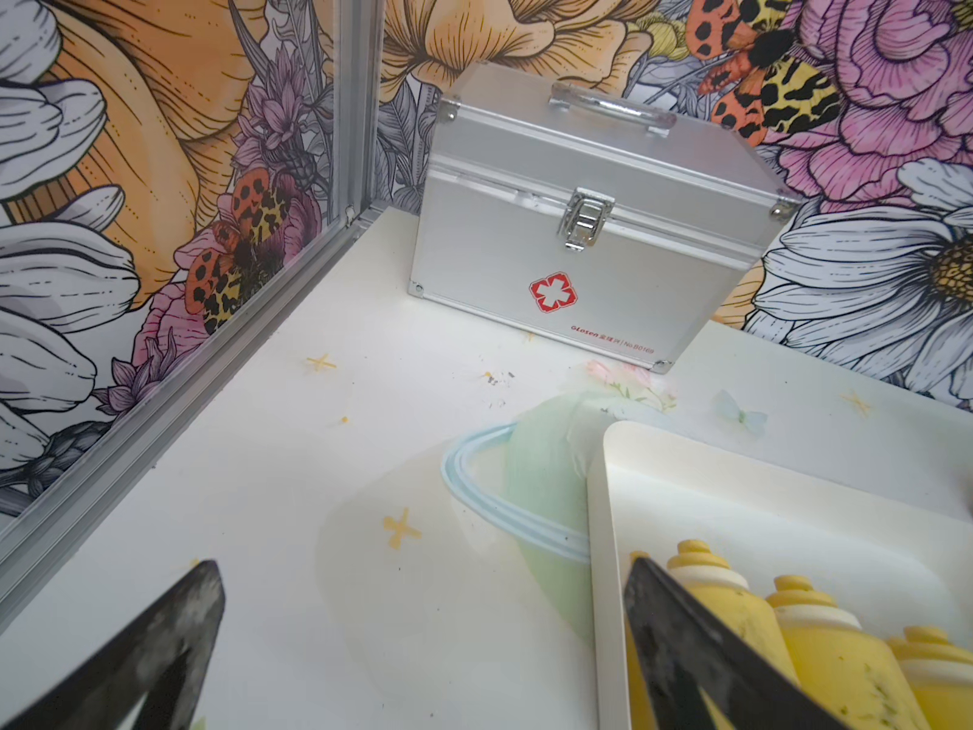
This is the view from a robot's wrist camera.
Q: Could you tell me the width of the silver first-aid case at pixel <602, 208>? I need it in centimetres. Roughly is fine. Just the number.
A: 24
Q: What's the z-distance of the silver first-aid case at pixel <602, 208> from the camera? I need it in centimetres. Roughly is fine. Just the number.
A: 29
